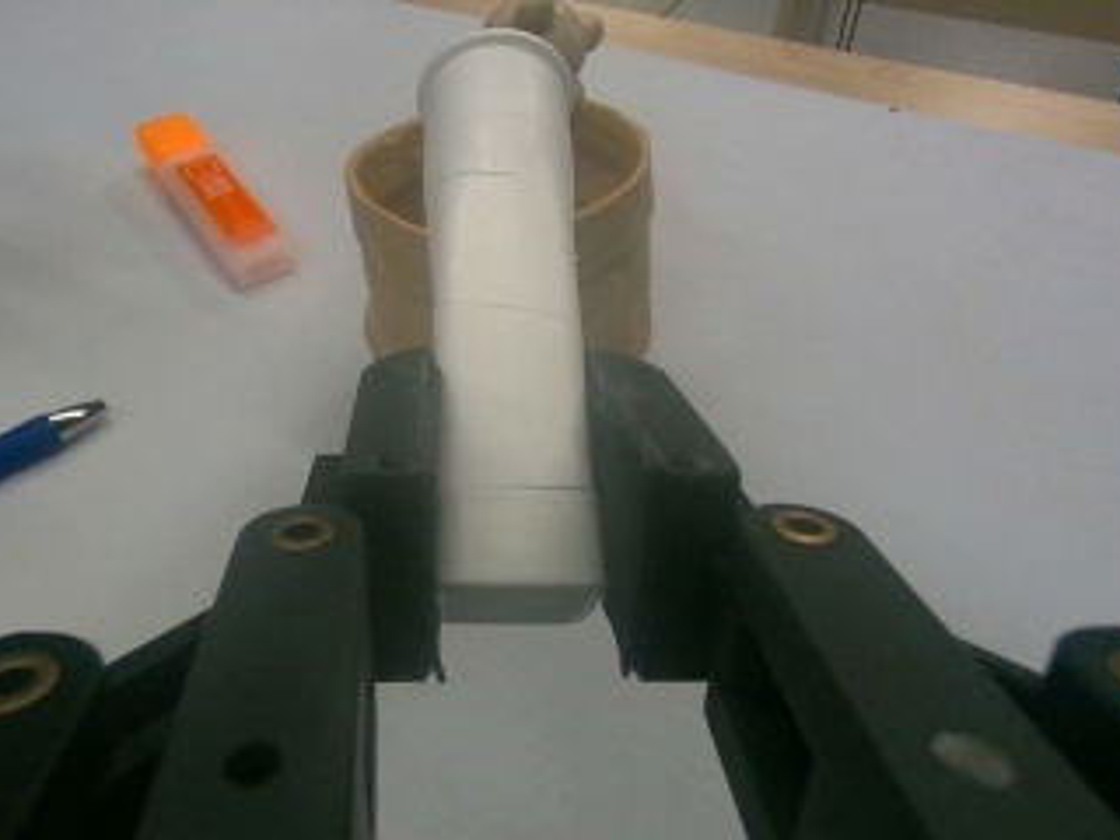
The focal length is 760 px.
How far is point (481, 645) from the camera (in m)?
0.18
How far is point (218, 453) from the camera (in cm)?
22.9
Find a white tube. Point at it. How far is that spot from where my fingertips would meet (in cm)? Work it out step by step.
Where the fingertips would meet: pixel (514, 464), depth ~ 11.2 cm
White tube: pixel (498, 89), depth ~ 10.6 cm
Forward = object depth - fingertip depth = 10.6 - 11.2 = -0.6 cm
Right of the fingertips ~ -0.3 cm
Down from the fingertips ~ -5.3 cm
Straight-line distance = sqrt(forward**2 + right**2 + down**2) = sqrt((-0.6)**2 + (-0.3)**2 + (-5.3)**2) = 5.3 cm
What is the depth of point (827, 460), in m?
0.22
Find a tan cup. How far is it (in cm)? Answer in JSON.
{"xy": [610, 145], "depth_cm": 20.2}
